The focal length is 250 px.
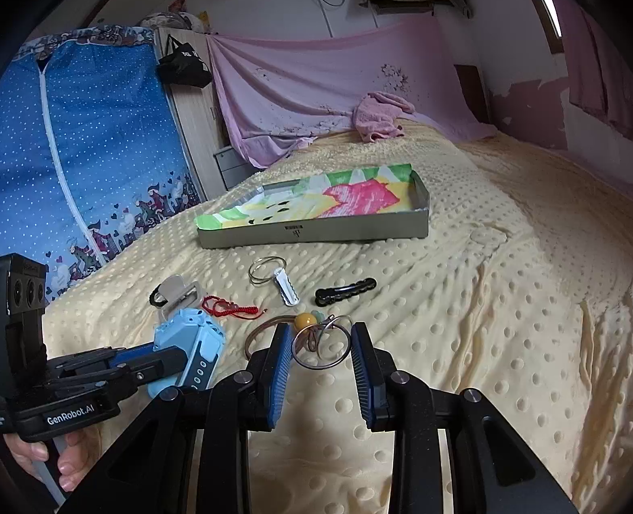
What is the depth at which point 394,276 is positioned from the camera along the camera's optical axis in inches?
8.86

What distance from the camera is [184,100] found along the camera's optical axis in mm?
1161

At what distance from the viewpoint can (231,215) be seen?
18.10 inches

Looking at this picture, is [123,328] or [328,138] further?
[328,138]

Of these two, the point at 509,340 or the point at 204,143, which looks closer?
the point at 509,340

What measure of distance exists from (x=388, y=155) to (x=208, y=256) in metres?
0.65

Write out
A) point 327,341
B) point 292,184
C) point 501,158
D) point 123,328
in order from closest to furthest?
point 327,341, point 123,328, point 292,184, point 501,158

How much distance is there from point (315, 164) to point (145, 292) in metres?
0.65

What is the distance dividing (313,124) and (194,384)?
1466 mm

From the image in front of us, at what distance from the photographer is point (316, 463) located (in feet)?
0.35

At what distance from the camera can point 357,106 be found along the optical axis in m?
1.25

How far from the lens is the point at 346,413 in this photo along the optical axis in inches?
5.02

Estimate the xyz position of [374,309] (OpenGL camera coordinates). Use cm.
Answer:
(4.7, -4.2, -19.5)

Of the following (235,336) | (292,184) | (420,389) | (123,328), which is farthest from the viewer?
(292,184)

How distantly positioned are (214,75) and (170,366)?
1939mm

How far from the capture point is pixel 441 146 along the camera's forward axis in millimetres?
732

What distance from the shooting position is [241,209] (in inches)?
19.21

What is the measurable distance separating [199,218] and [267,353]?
0.36 metres

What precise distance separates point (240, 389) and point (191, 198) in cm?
138.9

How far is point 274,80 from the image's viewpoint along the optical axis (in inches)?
54.74

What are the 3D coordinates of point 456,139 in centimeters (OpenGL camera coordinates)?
(77.6, 66.2, -111.2)

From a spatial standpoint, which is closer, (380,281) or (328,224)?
(380,281)

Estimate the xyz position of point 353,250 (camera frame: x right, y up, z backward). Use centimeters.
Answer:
(4.2, 0.7, -28.8)
